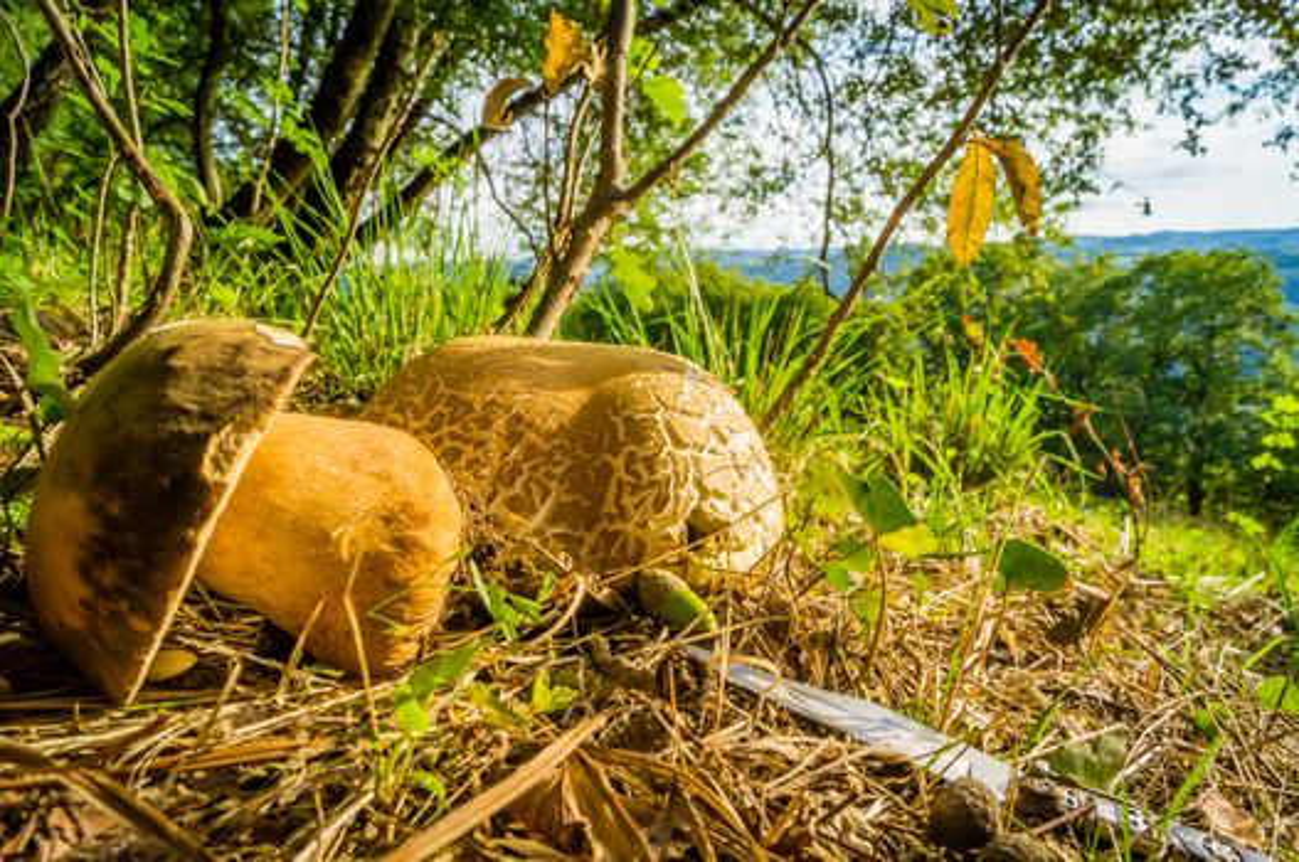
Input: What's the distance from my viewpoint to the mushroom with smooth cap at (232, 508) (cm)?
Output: About 25.2 centimeters from the camera.
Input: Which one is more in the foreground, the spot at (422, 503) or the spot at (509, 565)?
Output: That would be the spot at (422, 503).
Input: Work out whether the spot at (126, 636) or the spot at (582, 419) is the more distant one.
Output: The spot at (582, 419) lies farther out.
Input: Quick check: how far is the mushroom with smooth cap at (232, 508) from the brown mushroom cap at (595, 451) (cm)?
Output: My estimate is 11.8 centimeters.
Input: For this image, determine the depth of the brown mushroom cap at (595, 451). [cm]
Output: That's 32.1 centimeters.
